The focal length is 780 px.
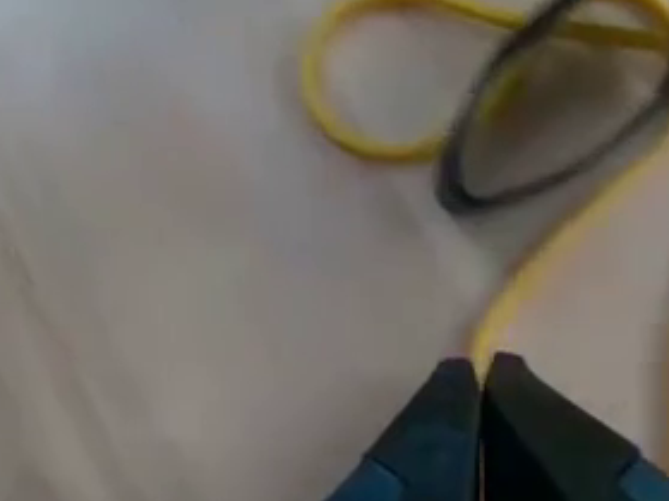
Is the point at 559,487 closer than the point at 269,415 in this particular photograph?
Yes

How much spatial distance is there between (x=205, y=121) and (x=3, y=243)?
0.04 m

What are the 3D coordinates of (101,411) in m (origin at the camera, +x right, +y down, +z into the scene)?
(-0.033, 0.023, 0.115)

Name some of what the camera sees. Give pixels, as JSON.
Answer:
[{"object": "black band", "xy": [591, 53]}]

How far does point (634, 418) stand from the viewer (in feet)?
0.36

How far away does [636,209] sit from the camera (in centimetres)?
11.8

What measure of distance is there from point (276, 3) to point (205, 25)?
1.2cm

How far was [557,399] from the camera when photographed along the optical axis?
0.285 ft

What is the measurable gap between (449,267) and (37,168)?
0.07 m

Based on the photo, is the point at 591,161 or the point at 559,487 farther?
the point at 591,161

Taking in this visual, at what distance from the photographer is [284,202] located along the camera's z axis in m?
0.12

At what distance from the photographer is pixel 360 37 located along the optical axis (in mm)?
130

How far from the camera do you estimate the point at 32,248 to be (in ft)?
0.40

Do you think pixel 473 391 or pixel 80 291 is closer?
pixel 473 391

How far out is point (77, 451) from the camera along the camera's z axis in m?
0.11

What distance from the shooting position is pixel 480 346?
0.373 feet

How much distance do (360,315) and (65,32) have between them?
68 mm

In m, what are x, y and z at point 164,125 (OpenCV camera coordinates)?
(-0.027, -0.020, 0.127)
